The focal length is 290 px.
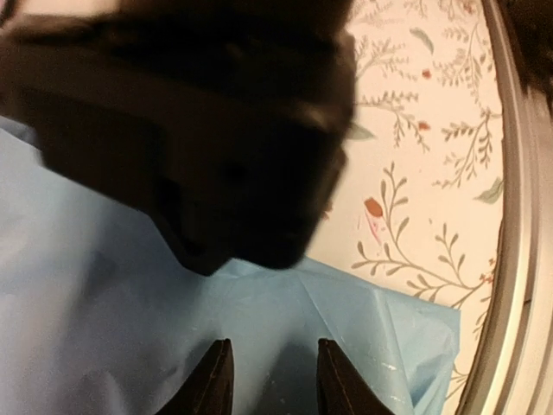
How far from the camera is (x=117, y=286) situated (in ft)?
0.40

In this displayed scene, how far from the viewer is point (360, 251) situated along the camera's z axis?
132 millimetres

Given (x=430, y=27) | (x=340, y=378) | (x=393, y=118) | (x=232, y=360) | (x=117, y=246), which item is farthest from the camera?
(x=430, y=27)

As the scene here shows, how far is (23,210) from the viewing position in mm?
128

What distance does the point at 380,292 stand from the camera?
12.2 centimetres

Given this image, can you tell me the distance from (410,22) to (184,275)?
0.754ft

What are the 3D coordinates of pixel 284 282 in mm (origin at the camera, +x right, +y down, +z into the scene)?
(5, 35, 126)

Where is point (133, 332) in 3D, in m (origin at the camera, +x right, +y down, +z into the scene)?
(-0.064, 0.059, 0.115)

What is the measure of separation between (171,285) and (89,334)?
5.1cm

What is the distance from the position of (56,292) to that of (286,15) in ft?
0.51

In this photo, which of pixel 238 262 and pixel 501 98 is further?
pixel 501 98

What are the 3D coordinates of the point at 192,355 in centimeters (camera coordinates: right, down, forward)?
(-3.6, 6.7, 11.4)

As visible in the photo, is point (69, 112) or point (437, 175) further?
point (437, 175)

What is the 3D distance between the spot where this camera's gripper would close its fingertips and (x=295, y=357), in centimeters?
2.8

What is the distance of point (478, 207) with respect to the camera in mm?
135

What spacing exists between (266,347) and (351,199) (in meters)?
0.08

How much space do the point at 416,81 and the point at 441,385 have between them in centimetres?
17.3

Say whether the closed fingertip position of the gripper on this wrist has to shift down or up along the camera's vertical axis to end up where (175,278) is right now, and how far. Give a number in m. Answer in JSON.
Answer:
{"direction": "up", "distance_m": 0.018}

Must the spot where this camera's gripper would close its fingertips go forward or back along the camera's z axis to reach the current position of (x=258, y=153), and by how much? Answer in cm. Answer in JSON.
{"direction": "back", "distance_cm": 6.5}

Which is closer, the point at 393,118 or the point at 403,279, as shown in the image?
the point at 403,279

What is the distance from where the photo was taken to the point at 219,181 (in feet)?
0.10

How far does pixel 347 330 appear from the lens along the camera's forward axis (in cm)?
11.7

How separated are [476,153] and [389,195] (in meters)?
0.07

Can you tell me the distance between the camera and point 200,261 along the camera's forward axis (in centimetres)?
11.5

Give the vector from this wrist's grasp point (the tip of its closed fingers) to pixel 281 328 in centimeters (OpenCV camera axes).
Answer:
(0.3, 0.2, 2.6)

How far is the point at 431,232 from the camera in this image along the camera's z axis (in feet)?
0.44

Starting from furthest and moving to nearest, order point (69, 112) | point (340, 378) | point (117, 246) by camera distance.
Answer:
point (117, 246) → point (340, 378) → point (69, 112)
